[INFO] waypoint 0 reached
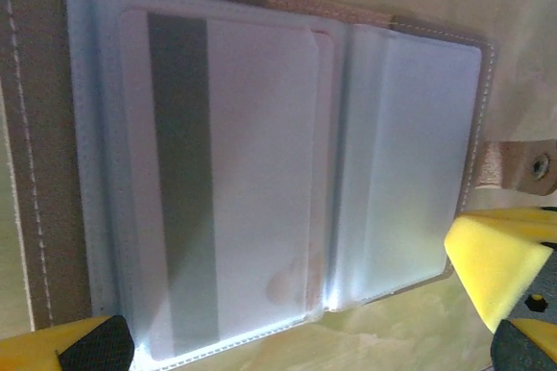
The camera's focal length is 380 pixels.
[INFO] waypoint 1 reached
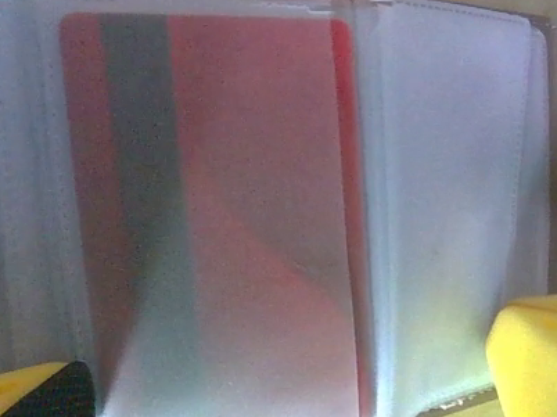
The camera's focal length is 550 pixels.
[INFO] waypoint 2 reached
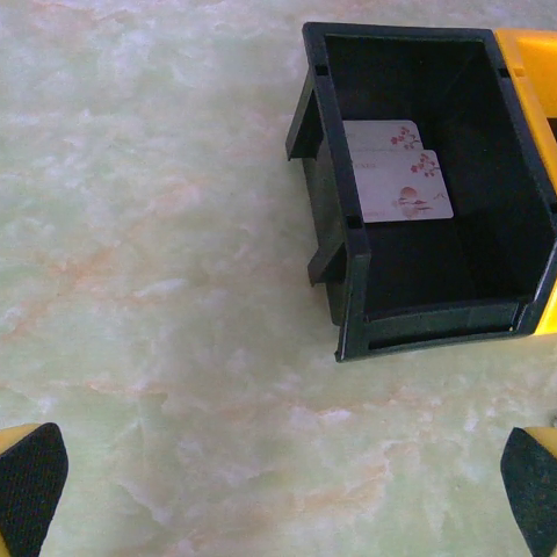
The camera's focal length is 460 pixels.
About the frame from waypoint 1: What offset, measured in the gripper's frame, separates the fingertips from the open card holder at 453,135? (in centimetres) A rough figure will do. 2 centimetres to the right, 2 centimetres up and 5 centimetres forward to reach the open card holder at 453,135.
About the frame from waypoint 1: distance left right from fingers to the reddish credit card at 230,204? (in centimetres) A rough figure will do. Approximately 2 centimetres to the left.
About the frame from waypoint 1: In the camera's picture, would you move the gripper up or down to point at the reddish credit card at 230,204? Up, as the camera sees it.
